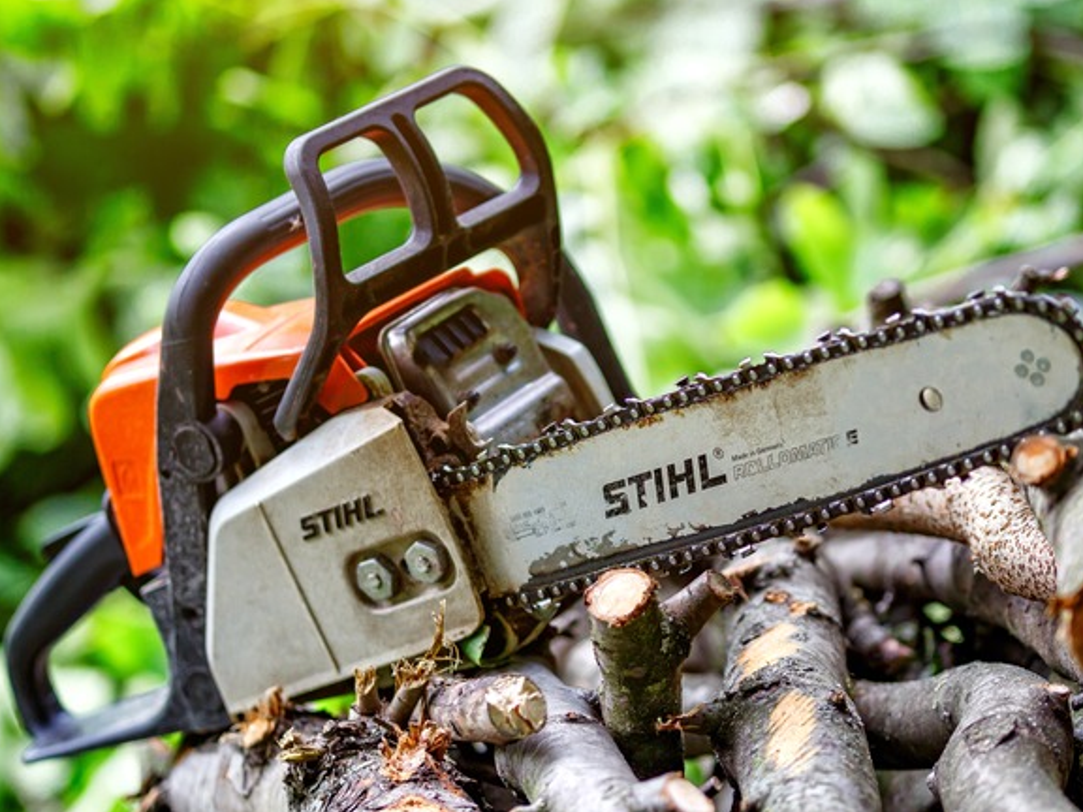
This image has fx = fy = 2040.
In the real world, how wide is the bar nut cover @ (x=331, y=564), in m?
roughly 0.133 metres
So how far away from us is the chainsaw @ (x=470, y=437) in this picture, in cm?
roughly 106.5 centimetres
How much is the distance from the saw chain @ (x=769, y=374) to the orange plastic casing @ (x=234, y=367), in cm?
roughly 30.4 centimetres
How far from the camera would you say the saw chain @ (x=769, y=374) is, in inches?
roughly 39.0 inches
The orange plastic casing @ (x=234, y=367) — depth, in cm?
roughly 110.6 centimetres
